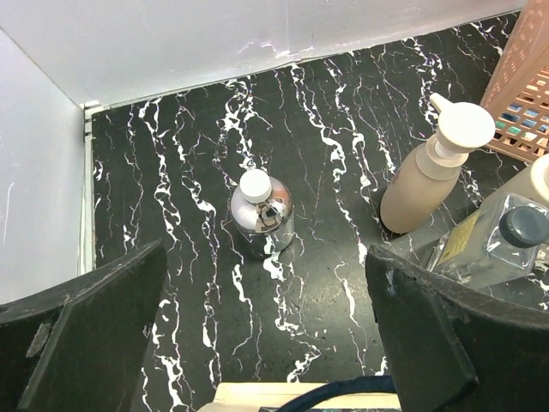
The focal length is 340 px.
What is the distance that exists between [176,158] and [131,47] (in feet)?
0.616

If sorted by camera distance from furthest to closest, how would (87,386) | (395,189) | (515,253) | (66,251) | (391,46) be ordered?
(391,46), (66,251), (395,189), (515,253), (87,386)

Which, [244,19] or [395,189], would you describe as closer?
[395,189]

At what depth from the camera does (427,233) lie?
470mm

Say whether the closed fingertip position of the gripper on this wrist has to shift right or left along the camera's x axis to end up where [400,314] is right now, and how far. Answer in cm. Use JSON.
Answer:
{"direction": "right", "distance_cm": 4.5}

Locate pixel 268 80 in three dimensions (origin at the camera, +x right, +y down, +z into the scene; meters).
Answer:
(0.000, -0.227, 0.596)

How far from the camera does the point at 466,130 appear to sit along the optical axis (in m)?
0.294

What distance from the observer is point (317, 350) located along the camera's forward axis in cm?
42.8

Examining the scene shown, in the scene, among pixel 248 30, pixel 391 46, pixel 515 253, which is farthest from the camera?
pixel 391 46

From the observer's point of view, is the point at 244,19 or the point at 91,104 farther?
the point at 91,104

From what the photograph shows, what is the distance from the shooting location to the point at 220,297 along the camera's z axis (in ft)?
1.522

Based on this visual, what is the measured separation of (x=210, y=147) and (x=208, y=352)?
12.29 inches

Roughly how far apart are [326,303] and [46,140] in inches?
18.96

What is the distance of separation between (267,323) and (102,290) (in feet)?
1.243

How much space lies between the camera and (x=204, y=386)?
0.424 m

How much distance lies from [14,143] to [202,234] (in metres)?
0.278

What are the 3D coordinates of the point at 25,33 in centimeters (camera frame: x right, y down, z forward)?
(-35.0, -25.1, 47.8)

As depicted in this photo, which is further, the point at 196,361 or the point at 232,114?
the point at 232,114

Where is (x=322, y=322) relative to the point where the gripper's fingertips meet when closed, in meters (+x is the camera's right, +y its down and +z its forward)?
(0.074, 0.130, 0.291)

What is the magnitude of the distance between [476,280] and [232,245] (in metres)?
0.305

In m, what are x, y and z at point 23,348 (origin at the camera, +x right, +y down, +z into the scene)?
(-0.047, 0.027, 0.063)

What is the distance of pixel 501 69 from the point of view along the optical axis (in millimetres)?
509

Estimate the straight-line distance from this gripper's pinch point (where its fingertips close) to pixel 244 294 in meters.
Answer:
0.330

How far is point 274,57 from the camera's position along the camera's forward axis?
604 millimetres

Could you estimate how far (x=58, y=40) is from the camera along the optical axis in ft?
1.628

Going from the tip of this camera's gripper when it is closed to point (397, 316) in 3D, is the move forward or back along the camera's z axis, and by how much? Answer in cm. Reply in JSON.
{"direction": "back", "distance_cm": 3.9}

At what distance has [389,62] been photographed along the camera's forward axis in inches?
23.12
